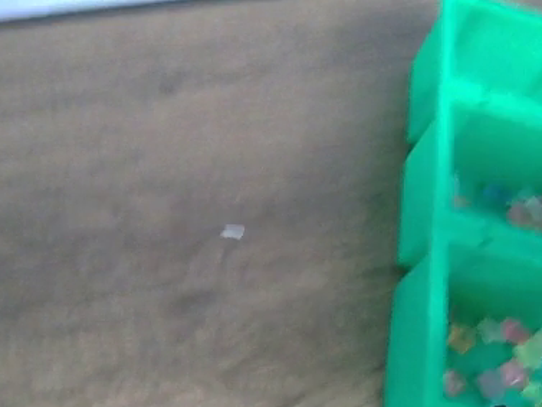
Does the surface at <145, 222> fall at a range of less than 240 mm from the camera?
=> Nope
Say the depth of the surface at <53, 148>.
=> 415 mm
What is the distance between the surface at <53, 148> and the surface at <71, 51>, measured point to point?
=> 104 mm
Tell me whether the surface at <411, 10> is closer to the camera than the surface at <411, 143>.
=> Nope
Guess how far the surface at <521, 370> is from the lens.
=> 402 mm
